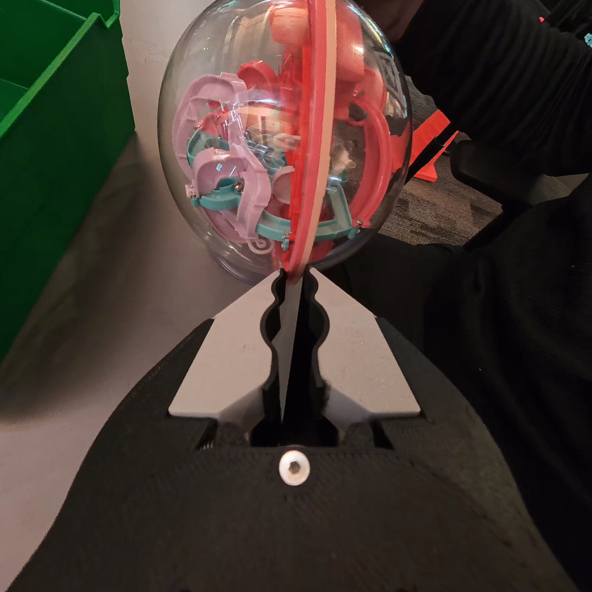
Depth ordering question: the point at <329, 444> in front of the point at <503, 65> relative to the camera? Return a boolean.
Answer:
true
Camera distance of the point at <215, 303>? In inches, please. Reply in plain English.
Answer:
Its depth is about 8.9in.
Need the closer of the point at <36, 284> and the point at <577, 162> to the camera. Reply in plain English.
Answer:
It looks like the point at <36, 284> is nearer.
Now find how far the point at <215, 303> is from the point at <46, 466>. In inches, please. Reply in plain English.
Answer:
5.9in
